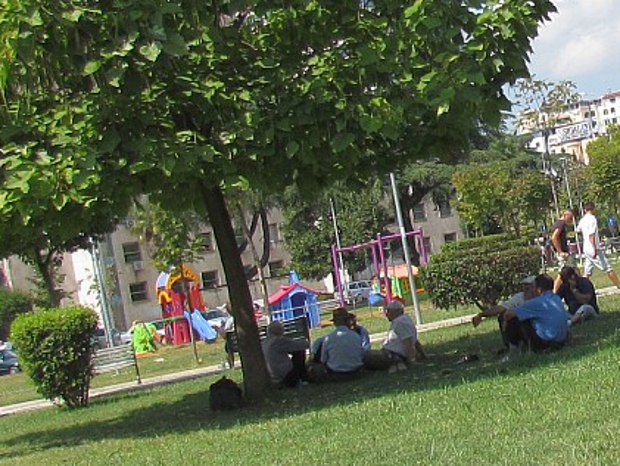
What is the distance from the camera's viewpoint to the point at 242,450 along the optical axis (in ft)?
33.9

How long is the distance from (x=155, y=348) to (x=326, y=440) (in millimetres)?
34160

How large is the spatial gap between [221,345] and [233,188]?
26077 mm

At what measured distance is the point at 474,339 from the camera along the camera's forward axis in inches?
703

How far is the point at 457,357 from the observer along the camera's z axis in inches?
612

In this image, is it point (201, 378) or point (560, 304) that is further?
point (201, 378)

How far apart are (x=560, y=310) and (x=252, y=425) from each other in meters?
4.06

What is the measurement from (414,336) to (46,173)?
5.85m

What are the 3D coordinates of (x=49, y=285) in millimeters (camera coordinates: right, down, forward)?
(-6029, 1210, 27415)

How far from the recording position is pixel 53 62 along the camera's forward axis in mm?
12153

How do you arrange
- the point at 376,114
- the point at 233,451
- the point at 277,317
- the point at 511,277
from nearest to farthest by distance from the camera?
the point at 233,451 → the point at 376,114 → the point at 511,277 → the point at 277,317

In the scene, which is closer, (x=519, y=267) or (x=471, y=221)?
(x=519, y=267)

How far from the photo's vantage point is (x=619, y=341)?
13.1 meters

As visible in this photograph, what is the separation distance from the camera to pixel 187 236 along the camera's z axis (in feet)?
122

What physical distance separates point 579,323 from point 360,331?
3.14 meters

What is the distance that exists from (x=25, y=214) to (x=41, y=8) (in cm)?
204

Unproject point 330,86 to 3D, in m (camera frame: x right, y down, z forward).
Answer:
(0.22, -1.56, 12.57)

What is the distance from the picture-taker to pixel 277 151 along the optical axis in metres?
12.8

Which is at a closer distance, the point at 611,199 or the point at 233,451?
the point at 233,451

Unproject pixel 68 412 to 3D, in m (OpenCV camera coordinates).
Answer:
(-4.09, 3.03, 20.07)

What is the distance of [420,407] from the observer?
10.8 m

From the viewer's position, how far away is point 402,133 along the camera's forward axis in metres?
14.1

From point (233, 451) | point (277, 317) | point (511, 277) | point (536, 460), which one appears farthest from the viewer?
point (277, 317)
